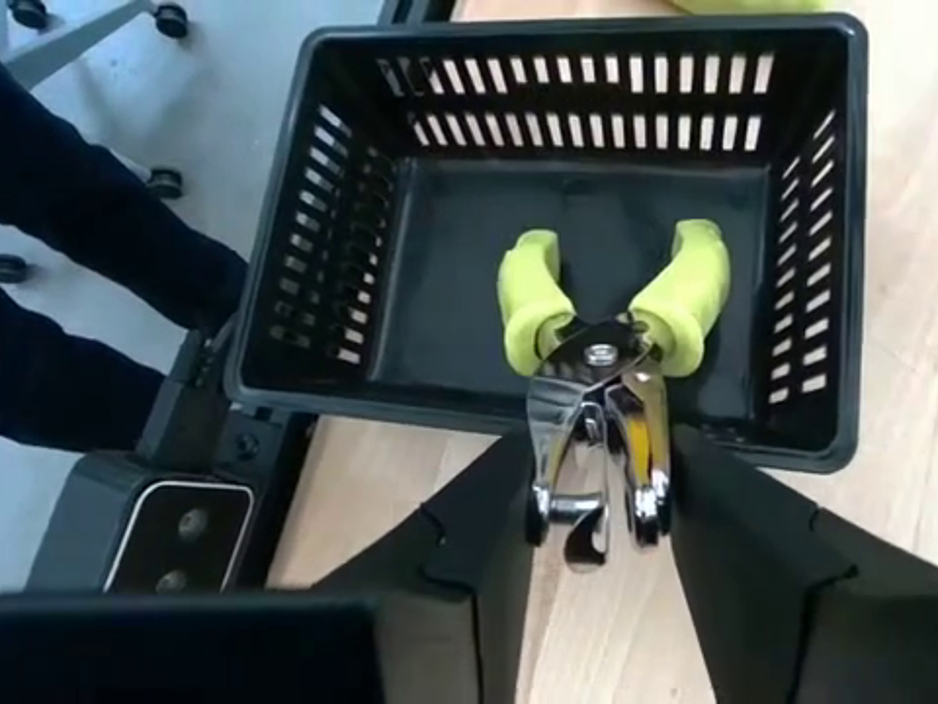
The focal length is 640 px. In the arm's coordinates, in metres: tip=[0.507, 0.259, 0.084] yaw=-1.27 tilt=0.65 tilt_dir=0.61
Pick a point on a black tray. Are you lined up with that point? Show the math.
Black tray: at (315, 235)
Going straight down, the gripper lands at: (607, 455)
Offset right in the picture ≈ -0.094 m
Offset up in the picture ≈ 0.070 m
Picture right, in the arm's axes = (cos(yaw), sin(yaw)) = (cos(-1.27), sin(-1.27)) = (0.296, -0.955)
Picture up, in the arm's axes = (-sin(yaw), cos(yaw)) = (0.955, 0.296)
Move = offset right × picture right + offset up × picture up = -0.094 × (0.296, -0.955) + 0.070 × (0.955, 0.296) = (0.039, 0.110) m
Goal = tip + move = (0.507, 0.259) + (0.039, 0.110) = (0.546, 0.369) m
Length of the move = √(0.039² + 0.110²) = 0.117 m
Lined up (within 0.02 m)? 0.117 ≥ 0.02, so no
